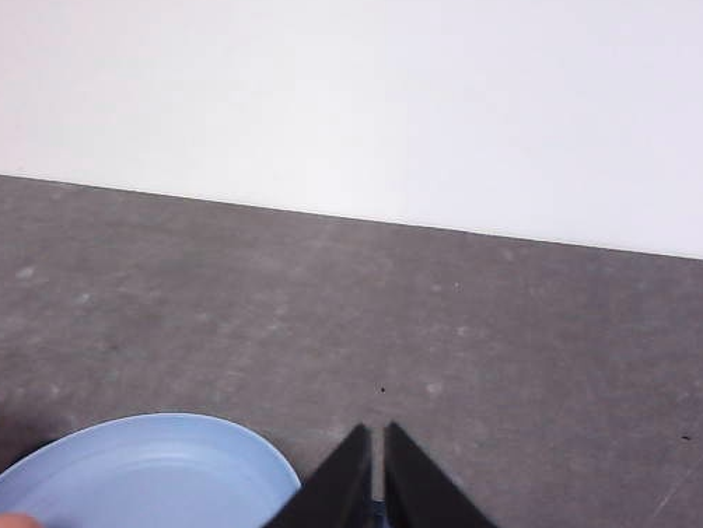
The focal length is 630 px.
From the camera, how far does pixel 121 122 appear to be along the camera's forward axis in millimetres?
773

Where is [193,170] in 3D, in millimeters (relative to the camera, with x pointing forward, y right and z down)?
(781, -190, -113)

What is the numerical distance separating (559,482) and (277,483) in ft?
0.62

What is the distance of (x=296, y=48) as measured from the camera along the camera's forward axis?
68.3 cm

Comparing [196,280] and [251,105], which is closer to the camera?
[196,280]

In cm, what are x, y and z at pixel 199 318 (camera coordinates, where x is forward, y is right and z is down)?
(57.6, -13.7, 5.0)

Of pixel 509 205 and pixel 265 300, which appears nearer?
pixel 265 300

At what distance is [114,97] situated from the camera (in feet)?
2.49

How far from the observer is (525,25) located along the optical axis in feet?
2.04

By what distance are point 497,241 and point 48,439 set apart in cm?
48.8

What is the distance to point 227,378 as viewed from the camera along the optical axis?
50.5cm

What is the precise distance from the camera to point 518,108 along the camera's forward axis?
65.8 cm

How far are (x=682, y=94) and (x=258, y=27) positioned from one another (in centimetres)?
43.2

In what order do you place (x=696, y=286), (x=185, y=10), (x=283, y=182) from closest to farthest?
1. (x=696, y=286)
2. (x=185, y=10)
3. (x=283, y=182)

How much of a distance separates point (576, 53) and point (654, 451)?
383mm

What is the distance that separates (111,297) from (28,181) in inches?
12.64

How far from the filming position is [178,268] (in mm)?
649

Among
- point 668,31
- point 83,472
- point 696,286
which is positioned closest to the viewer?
point 83,472

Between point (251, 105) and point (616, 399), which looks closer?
point (616, 399)

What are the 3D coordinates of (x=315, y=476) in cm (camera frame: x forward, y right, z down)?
(9.7, -0.6, 3.3)

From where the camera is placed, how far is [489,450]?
442 millimetres

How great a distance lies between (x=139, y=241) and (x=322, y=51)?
0.28 meters

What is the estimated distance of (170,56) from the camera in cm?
71.9
